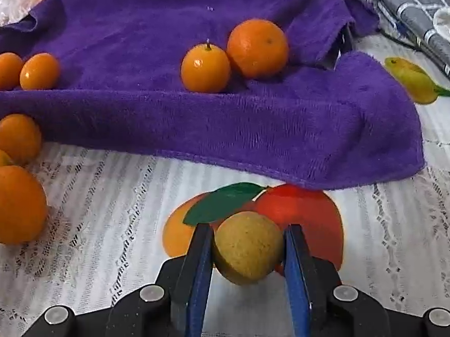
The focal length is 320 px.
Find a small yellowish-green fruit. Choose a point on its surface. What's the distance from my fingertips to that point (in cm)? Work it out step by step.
Where the fingertips would meet: at (251, 239), depth ≈ 12.9 cm
Small yellowish-green fruit: at (247, 253), depth ≈ 10.0 cm
Ahead = object depth - fingertip depth = 10.0 - 12.9 = -2.9 cm
Right of the fingertips ≈ -0.2 cm
Down from the fingertips ≈ -0.3 cm
Straight-line distance = √(ahead² + right² + down²) = √((-2.9)² + (-0.2)² + (-0.3)²) = 2.9 cm
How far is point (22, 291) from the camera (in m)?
0.117
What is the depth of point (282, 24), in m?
0.255
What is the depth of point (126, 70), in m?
0.226
